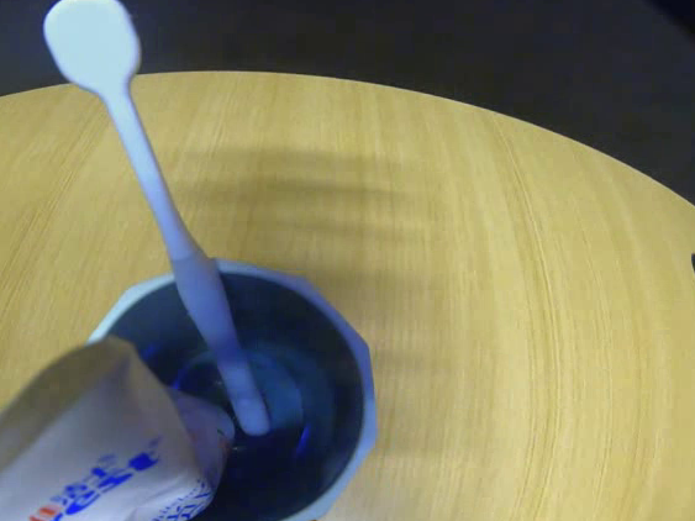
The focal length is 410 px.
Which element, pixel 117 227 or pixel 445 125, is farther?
pixel 445 125

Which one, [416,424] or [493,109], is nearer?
[416,424]

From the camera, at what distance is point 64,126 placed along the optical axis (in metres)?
0.302

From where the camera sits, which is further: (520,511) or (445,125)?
(445,125)

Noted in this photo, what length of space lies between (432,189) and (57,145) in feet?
1.101

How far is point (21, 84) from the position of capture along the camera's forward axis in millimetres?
313

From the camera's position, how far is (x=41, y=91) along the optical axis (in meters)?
0.331

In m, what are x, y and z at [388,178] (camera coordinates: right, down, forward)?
(0.035, -0.073, 0.306)

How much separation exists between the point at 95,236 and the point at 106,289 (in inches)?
2.07

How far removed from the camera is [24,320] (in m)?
0.197

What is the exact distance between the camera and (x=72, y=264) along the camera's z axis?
0.226 meters

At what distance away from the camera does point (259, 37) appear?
321 mm

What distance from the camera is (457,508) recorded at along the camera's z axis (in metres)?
0.193

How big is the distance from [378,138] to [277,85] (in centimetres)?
12.1

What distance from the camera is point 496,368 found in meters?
0.242

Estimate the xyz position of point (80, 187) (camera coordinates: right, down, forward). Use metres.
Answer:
(-0.206, -0.078, 0.263)

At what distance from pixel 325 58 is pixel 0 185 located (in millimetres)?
339
